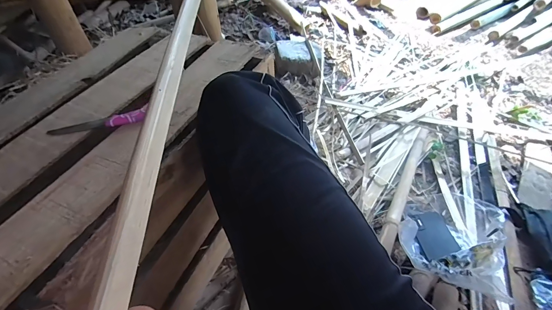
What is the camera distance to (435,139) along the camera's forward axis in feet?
3.188

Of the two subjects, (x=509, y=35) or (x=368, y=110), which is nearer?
(x=368, y=110)

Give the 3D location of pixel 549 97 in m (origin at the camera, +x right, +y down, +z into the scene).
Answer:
(1.197, -0.252, 1.280)

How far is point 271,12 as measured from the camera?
166.8 centimetres

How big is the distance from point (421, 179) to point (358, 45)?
87.0cm

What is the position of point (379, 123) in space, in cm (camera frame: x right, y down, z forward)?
(35.8, -10.9, 100.8)

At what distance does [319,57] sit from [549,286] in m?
1.006

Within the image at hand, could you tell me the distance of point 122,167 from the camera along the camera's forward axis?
0.379 metres

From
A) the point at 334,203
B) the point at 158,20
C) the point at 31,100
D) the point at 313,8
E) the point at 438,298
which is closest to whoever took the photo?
the point at 334,203

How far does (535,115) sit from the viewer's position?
1.135m

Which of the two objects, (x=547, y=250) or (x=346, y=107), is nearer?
(x=547, y=250)

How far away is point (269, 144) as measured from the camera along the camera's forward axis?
326 mm

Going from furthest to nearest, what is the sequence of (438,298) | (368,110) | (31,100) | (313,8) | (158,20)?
1. (313,8)
2. (158,20)
3. (368,110)
4. (438,298)
5. (31,100)

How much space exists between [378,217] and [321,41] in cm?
108.0

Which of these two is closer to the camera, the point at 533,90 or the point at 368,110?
the point at 368,110

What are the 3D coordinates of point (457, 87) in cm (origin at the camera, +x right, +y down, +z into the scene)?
(76.6, -28.6, 123.5)

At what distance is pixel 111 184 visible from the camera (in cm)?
35.7

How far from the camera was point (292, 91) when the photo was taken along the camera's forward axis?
1.199m

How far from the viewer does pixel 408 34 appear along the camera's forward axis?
1.602 metres

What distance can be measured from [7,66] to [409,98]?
5.419 feet

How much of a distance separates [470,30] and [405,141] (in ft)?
4.151

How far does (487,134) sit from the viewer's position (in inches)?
39.53

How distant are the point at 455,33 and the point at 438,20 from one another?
141 millimetres
